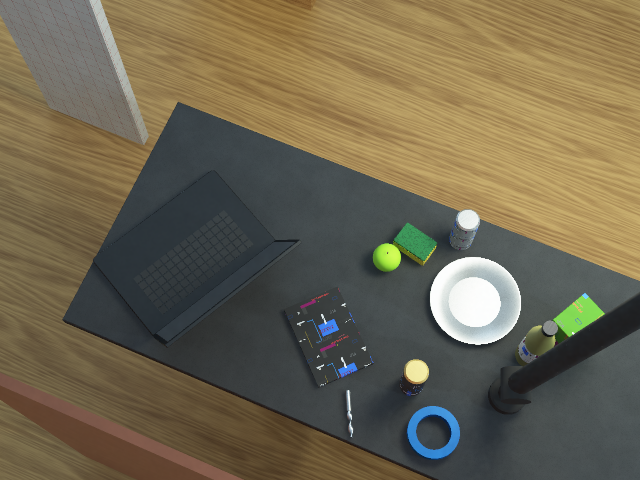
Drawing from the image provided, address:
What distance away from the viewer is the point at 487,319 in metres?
2.300

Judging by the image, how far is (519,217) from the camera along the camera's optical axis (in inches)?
126.01

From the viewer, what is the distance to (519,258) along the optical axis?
235.5 centimetres

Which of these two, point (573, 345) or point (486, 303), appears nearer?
point (573, 345)

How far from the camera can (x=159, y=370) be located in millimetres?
3032

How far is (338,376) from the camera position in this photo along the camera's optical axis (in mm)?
2249

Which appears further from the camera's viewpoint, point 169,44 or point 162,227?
point 169,44

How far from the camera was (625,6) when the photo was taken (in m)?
3.466

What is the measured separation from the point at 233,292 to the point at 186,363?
0.260m

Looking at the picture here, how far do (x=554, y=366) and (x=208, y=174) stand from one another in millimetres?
959

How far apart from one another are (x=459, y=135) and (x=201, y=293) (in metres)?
1.305

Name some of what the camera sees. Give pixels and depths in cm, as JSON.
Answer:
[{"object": "can", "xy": [464, 229], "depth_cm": 223.9}, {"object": "sponge", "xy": [415, 244], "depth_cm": 232.7}]

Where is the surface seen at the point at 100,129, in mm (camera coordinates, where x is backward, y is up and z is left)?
(-3306, 359, 713)

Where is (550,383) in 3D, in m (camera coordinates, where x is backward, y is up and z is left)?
(-2.254, -0.318, -0.510)

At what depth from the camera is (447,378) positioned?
2.258 m

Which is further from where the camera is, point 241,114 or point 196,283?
point 241,114

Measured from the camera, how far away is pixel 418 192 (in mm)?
3230

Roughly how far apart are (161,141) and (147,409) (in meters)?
0.918
